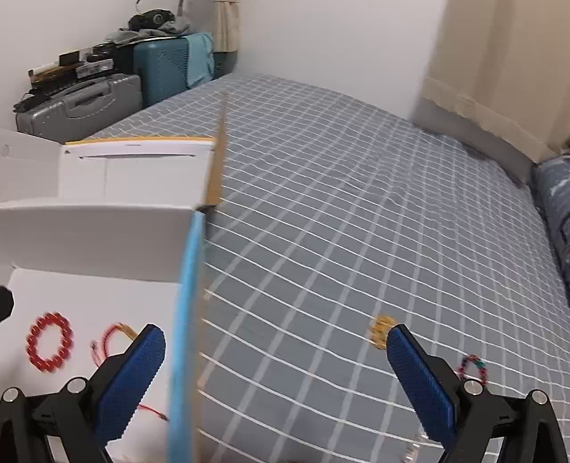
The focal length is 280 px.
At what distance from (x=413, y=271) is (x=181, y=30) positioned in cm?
115.4

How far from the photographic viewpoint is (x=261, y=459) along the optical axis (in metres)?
0.19

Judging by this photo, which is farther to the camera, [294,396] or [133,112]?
[133,112]

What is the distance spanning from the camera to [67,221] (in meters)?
0.24

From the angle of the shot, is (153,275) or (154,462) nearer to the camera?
(154,462)

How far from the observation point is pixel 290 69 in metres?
1.07

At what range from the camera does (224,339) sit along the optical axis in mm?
284

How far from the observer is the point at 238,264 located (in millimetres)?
371

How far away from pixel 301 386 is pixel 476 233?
592mm

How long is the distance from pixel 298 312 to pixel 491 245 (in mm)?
559

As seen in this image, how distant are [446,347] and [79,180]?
0.69 m

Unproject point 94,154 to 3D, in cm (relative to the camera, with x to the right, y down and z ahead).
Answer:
(-35.8, -15.4, 41.8)

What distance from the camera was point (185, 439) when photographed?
0.436 feet

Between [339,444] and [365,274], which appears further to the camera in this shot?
[365,274]

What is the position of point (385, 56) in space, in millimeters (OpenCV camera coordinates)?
(392, -696, 873)

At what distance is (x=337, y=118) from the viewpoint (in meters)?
0.89

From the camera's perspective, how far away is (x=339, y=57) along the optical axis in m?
0.95

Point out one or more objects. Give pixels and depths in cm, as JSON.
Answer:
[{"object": "bed", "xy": [361, 211], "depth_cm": 54.0}]
